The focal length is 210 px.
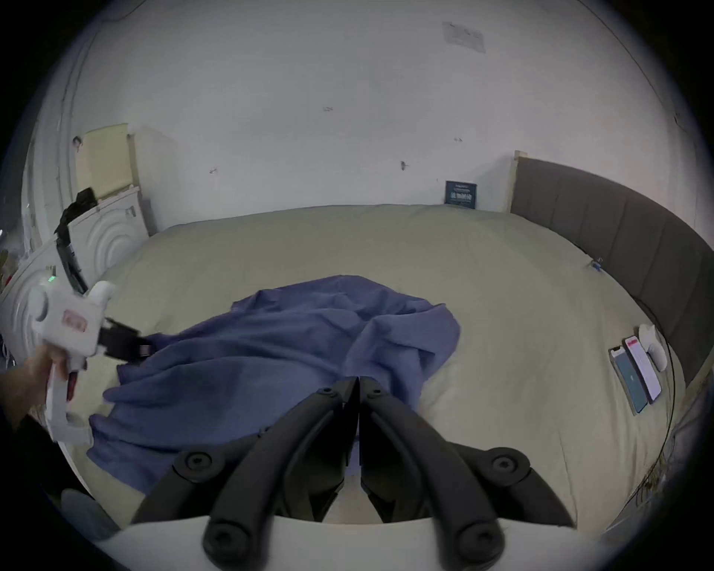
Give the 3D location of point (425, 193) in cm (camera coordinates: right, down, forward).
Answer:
(33.5, -45.1, 93.2)

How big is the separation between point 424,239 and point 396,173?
565 mm

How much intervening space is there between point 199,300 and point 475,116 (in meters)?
1.27

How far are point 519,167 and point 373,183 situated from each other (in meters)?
0.72

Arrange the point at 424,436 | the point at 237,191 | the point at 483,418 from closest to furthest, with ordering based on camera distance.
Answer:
the point at 424,436 < the point at 483,418 < the point at 237,191

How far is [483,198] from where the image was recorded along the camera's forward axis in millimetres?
925

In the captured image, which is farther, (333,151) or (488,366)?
(333,151)

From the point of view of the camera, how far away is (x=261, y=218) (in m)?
0.85

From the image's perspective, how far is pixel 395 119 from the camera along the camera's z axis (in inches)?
29.12

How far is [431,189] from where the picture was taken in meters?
0.92

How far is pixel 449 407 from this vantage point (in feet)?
0.58

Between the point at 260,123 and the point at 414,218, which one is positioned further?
the point at 260,123

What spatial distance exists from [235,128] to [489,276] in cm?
117.5

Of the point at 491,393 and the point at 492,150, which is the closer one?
the point at 491,393

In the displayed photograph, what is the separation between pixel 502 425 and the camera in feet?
0.48

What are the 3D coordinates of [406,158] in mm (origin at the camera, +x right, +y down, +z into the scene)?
(226, -587, 842)

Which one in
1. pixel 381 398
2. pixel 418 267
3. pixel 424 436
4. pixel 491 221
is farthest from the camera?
pixel 491 221

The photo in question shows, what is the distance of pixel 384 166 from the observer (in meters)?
0.87

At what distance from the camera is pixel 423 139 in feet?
2.58

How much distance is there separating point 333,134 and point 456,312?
905mm

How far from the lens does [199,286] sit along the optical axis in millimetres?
389

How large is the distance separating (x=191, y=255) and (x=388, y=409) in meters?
0.77

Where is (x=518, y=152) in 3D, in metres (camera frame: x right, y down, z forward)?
(0.762, -0.633, 0.671)
